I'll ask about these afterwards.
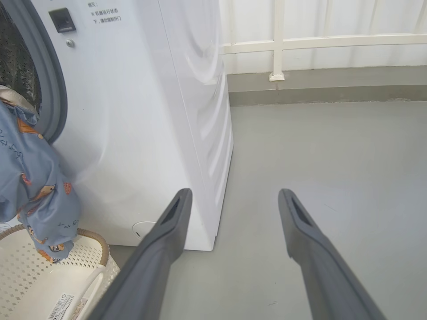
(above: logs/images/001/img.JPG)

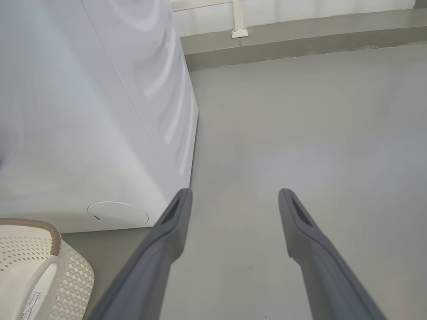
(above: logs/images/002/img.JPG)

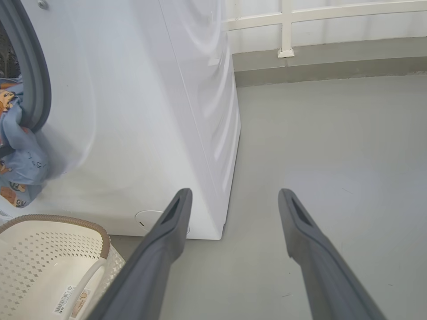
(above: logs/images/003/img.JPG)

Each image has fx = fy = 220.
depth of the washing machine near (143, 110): 24.5 centimetres
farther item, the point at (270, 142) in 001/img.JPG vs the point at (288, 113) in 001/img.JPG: The point at (288, 113) in 001/img.JPG
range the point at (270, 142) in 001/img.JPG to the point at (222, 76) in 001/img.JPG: 31.6 centimetres
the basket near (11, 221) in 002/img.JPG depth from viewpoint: 38.9 centimetres
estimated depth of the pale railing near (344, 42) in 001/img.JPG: 86.3 centimetres
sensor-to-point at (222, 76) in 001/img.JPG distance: 55.8 centimetres
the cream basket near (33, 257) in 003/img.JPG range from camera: 48.6 centimetres
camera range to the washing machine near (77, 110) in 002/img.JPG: 24.5 centimetres
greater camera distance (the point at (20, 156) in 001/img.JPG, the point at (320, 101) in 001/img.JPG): The point at (320, 101) in 001/img.JPG
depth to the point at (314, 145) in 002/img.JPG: 54.3 centimetres
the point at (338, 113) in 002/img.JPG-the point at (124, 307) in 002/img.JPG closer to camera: The point at (124, 307) in 002/img.JPG
